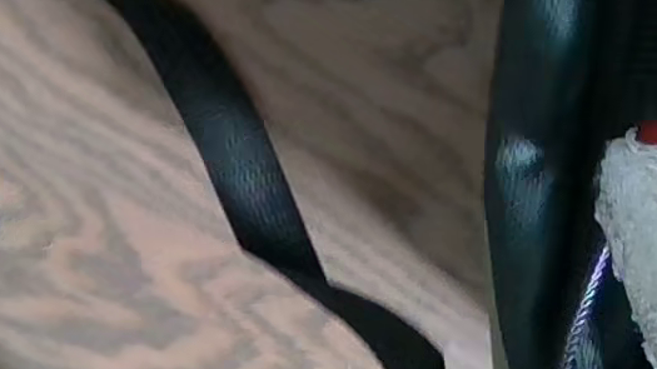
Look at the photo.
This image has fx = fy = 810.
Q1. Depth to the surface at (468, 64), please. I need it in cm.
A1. 27.2 cm

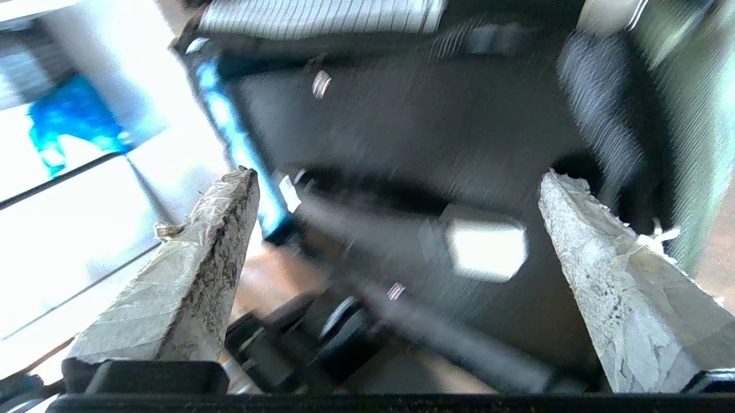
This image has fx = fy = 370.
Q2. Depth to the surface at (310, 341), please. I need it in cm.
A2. 61.5 cm

